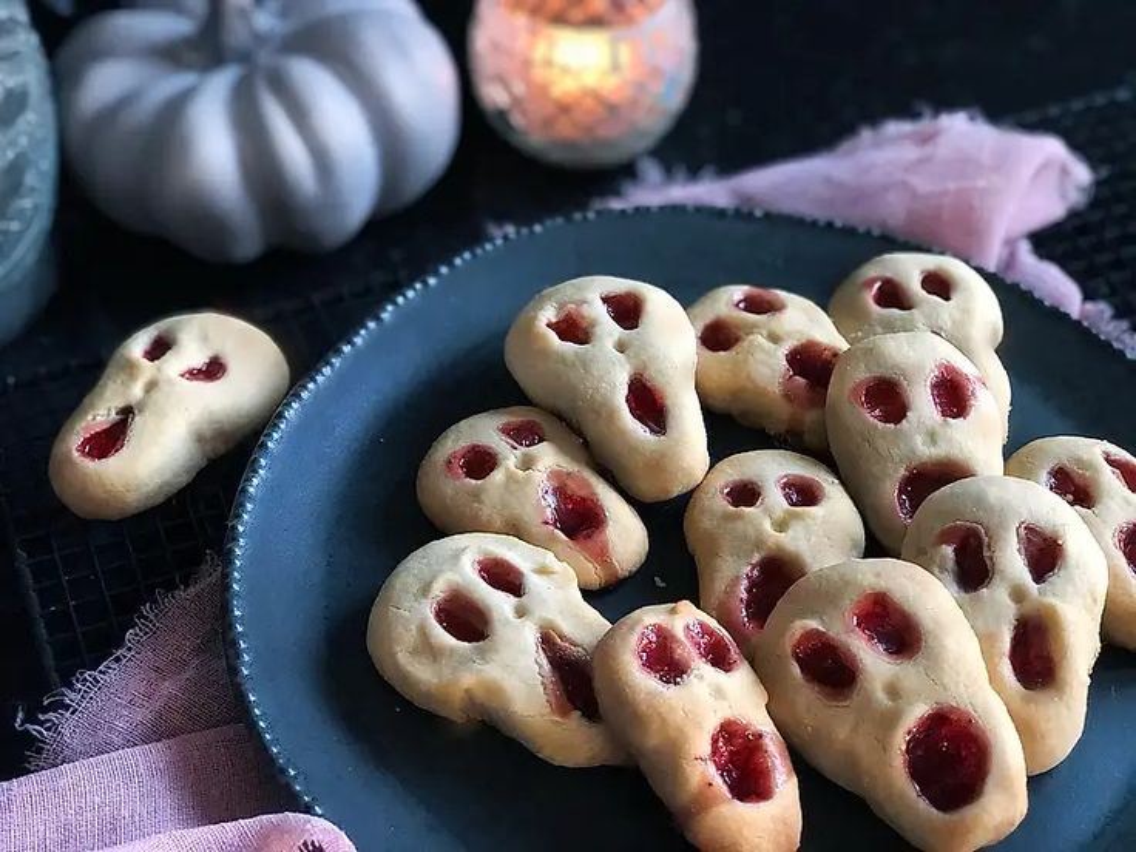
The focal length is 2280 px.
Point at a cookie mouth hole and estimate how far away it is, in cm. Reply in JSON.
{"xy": [948, 758], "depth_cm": 43.3}
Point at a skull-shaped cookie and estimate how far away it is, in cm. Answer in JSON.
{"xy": [1021, 598], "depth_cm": 45.0}
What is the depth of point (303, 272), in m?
0.618
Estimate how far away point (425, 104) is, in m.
0.601
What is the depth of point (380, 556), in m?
0.489
